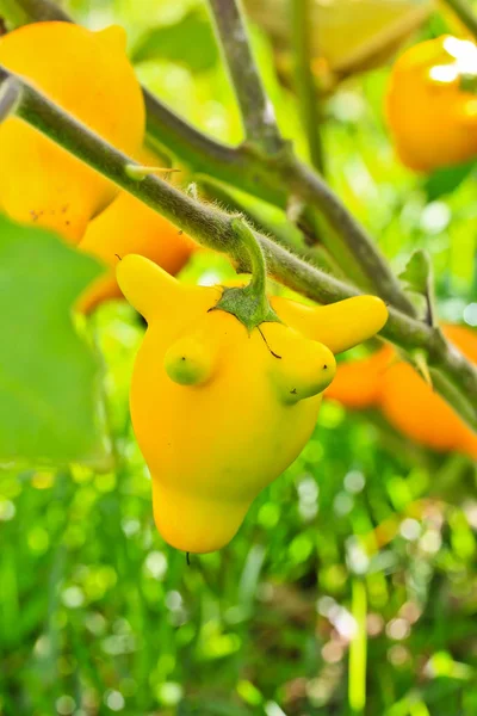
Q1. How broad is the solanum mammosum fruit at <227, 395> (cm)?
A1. around 3.9 cm

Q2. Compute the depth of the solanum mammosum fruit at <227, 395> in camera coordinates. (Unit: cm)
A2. around 27.5 cm

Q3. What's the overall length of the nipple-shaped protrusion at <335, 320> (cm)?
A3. around 2.3 cm

